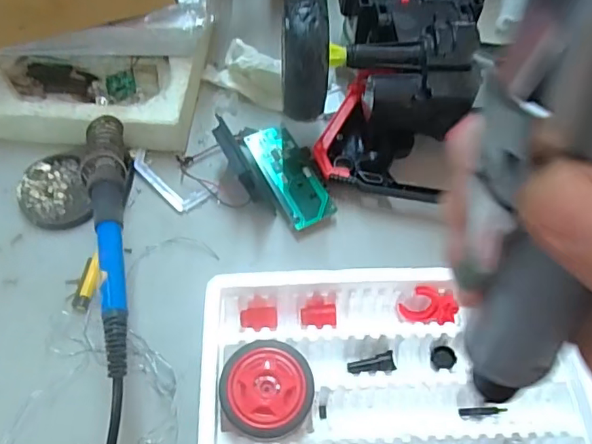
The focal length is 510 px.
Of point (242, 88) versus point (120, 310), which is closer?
point (120, 310)

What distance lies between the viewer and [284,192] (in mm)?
434

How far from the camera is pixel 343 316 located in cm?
37.2

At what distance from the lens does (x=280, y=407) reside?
1.004ft

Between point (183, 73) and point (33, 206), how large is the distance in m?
0.172

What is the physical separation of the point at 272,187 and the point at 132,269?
0.432 feet

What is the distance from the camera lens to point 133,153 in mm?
458

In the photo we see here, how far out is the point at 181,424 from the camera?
0.348 m

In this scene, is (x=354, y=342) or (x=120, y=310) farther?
(x=354, y=342)

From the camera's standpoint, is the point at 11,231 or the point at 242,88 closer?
the point at 11,231

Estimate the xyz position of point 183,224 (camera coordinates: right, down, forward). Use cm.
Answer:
(-9.4, 0.2, 42.6)

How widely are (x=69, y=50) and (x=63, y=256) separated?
21.1cm

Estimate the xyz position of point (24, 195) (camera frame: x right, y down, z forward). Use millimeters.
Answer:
(-222, -22, 416)

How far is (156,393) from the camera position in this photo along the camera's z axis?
1.159 feet

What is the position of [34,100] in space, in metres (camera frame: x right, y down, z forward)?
(-0.229, -0.106, 0.447)

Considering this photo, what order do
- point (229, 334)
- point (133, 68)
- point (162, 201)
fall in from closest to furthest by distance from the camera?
1. point (229, 334)
2. point (162, 201)
3. point (133, 68)

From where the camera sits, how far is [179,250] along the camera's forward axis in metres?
0.412

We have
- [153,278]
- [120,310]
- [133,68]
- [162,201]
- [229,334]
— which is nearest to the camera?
[120,310]

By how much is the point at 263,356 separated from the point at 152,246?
144mm

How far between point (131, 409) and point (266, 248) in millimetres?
156

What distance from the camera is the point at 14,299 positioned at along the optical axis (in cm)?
38.3

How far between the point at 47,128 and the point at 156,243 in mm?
141

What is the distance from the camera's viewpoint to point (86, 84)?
47.7cm
